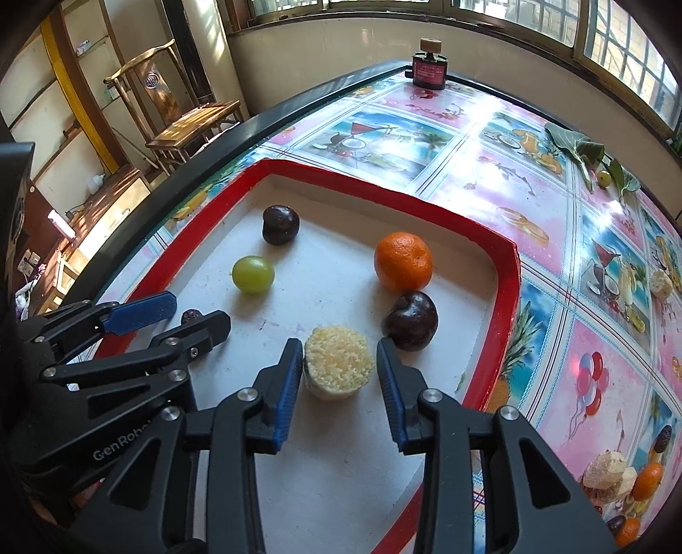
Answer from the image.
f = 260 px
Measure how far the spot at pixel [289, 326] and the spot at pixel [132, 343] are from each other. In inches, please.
4.7 inches
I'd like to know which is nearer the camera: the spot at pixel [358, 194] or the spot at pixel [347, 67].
The spot at pixel [358, 194]
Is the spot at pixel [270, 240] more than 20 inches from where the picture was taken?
No
